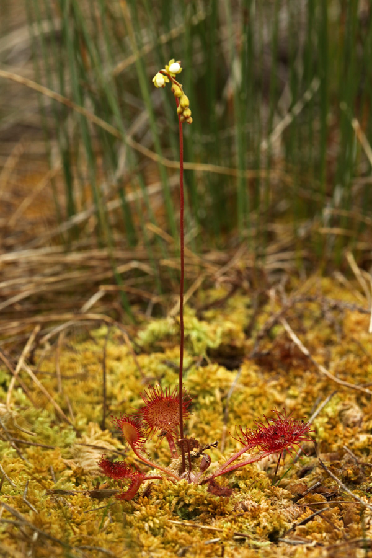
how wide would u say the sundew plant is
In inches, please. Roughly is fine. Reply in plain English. Somewhere near 3 inches.
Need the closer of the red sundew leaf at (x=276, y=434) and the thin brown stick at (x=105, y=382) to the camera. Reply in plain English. That would be the red sundew leaf.
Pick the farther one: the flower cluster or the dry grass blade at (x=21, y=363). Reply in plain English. the dry grass blade
